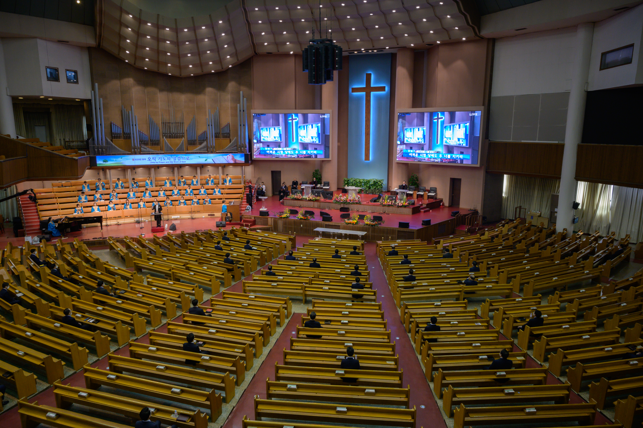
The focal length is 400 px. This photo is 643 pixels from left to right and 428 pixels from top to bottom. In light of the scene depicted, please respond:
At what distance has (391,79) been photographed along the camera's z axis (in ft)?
80.9

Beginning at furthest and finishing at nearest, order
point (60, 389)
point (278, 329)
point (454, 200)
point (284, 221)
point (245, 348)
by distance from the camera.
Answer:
1. point (454, 200)
2. point (284, 221)
3. point (278, 329)
4. point (245, 348)
5. point (60, 389)

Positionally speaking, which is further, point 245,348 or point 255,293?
point 255,293

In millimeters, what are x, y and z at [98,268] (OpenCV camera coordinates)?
(-6943, 1703, 12359)

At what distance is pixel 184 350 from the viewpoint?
7.24 metres

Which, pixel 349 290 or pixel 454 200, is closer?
pixel 349 290

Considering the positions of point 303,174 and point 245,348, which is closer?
point 245,348

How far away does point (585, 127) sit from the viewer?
1594cm

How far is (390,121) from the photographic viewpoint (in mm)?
25062

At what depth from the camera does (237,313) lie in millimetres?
9039

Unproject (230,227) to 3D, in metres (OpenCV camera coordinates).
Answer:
(-4.46, 0.67, 19.42)

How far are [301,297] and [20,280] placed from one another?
7694 millimetres

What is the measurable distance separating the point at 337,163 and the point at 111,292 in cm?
1793

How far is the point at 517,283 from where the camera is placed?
1096 cm

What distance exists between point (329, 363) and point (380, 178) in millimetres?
19946

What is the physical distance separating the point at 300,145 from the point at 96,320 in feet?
55.8

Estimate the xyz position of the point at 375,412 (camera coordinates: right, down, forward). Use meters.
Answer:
(0.78, 2.87, 5.76)

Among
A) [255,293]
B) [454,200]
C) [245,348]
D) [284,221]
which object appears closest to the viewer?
[245,348]

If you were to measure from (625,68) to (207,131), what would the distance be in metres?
20.6

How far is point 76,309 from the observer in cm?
915

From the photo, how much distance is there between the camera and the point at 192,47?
901 inches

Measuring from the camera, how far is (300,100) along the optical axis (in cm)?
2491

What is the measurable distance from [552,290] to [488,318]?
4.12 m
